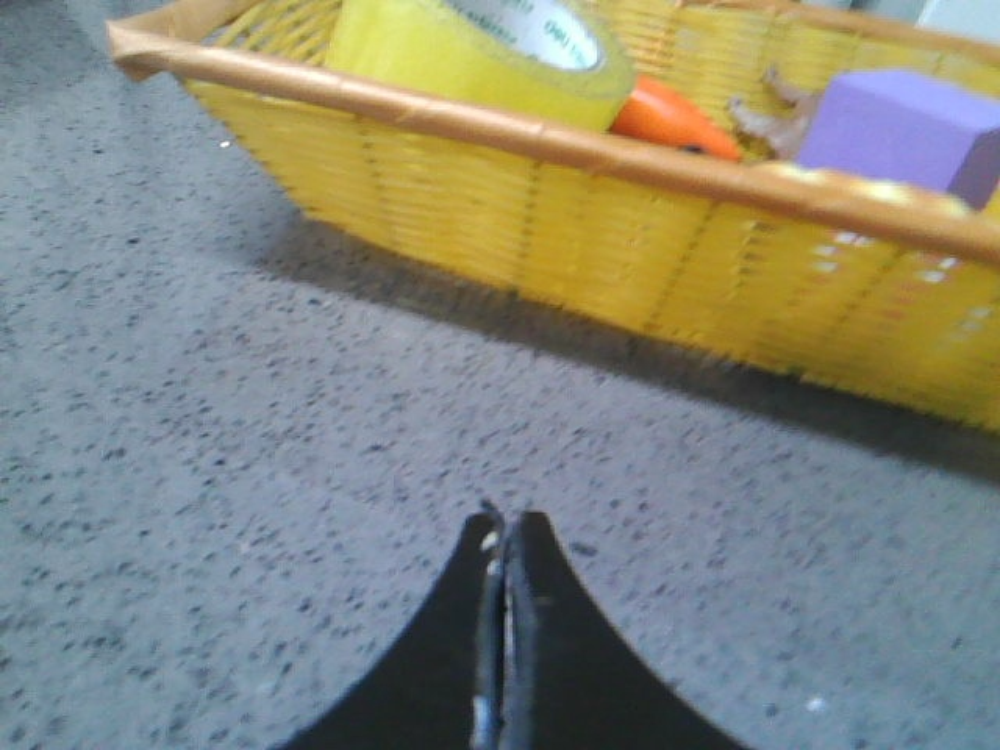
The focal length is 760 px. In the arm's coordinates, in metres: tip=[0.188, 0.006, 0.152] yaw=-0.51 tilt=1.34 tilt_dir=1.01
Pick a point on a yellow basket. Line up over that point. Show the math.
Yellow basket: pixel (828, 285)
Spot straight below the gripper: (463, 731)
Offset right in the image ≈ 0.085 m
Offset up in the image ≈ 0.097 m
Image right, in the arm's axes = (cos(yaw), sin(yaw)) = (cos(-0.51), sin(-0.51)) = (0.873, -0.488)
Image up, in the arm's axes = (-sin(yaw), cos(yaw)) = (0.488, 0.873)
Move = offset right × image right + offset up × image up = 0.085 × (0.873, -0.488) + 0.097 × (0.488, 0.873) = (0.122, 0.043) m
Target = tip + move = (0.188, 0.006) + (0.122, 0.043) = (0.310, 0.049) m
Distance to move = √(0.122² + 0.043²) = 0.129 m
Already lined up (within 0.02 m)? 0.129 ≥ 0.02, so no
